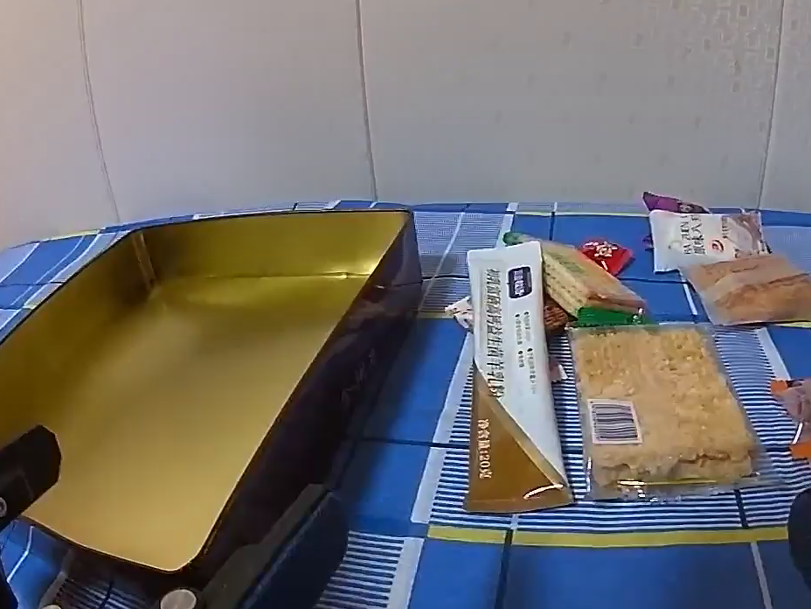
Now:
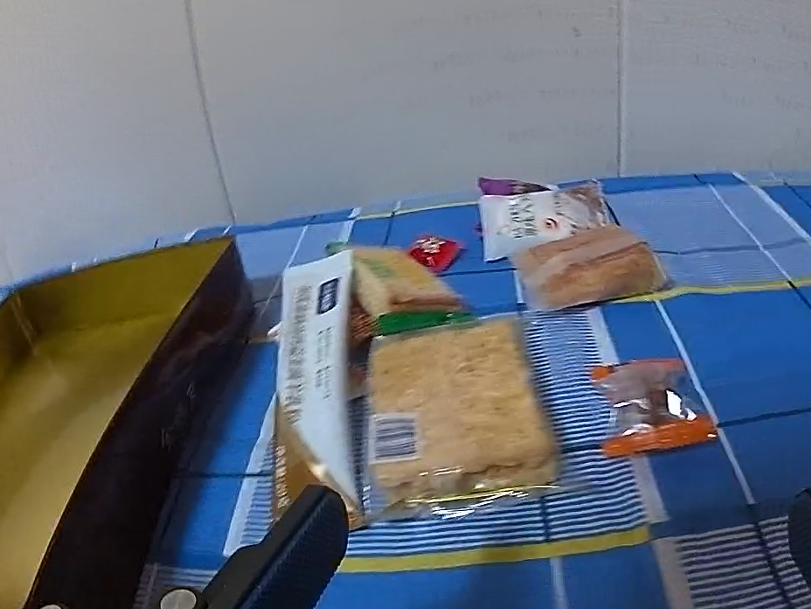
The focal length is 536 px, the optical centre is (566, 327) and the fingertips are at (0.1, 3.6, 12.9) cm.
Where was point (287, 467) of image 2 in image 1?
[492, 440]
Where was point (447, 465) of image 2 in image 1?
[664, 451]
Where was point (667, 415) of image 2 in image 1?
out of view
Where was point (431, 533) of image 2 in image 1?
[637, 514]
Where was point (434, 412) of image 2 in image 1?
[647, 403]
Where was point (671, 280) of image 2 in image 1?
out of view
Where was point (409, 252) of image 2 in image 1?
[583, 252]
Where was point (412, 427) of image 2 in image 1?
[630, 414]
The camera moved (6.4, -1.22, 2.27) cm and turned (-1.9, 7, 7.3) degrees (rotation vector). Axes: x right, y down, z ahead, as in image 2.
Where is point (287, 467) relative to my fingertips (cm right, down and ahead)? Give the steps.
Match in image 1: (492, 440)
Lens distortion: too large to triangulate
Depth by eye ~ 19.9 cm
Right of the camera ~ -11.8 cm
Down from the camera ~ 5.9 cm
From the fingertips = (right, down, depth) - fingertips = (-11.8, 5.9, 19.9) - (0.1, 3.6, 12.9) = (-11.9, 2.3, 7.0) cm
Would closing now pinch that exact spot? no
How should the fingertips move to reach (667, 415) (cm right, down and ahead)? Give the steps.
Match in image 1: out of view, so can't triangulate
Depth by eye ~ 21.3 cm
Right of the camera = (x - centre x) * depth / focal length = (667 - 566) * 21.3 / 536 = 4.0 cm
Down from the camera = (y - centre y) * depth / focal length = (415 - 327) * 21.3 / 536 = 3.5 cm
From the fingertips = (right, down, depth) - fingertips = (4.0, 3.5, 21.3) - (0.1, 3.6, 12.9) = (3.9, -0.1, 8.4) cm
Would closing now pinch that exact spot? no
